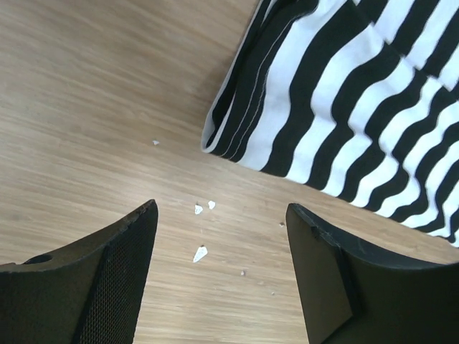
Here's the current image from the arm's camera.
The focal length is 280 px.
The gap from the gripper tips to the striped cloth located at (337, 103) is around 11.8 centimetres.
